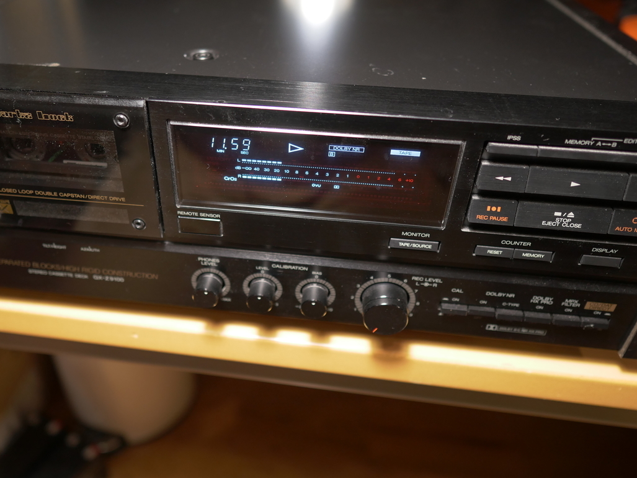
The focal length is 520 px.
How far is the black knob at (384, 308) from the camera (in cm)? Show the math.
Edges: (384, 282), (384, 335)
Actual size ≈ 3.0 cm
Size in the image = 335 − 282 = 53 px
Depth = focal length × actual size ÷ size in the image = 520 × 3.0 ÷ 53 = 29.4 cm
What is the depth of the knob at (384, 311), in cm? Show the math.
Edges: (384, 281), (384, 334)
Actual size ≈ 3.0 cm
Size in the image = 334 − 281 = 53 px
Depth = focal length × actual size ÷ size in the image = 520 × 3.0 ÷ 53 = 29.4 cm
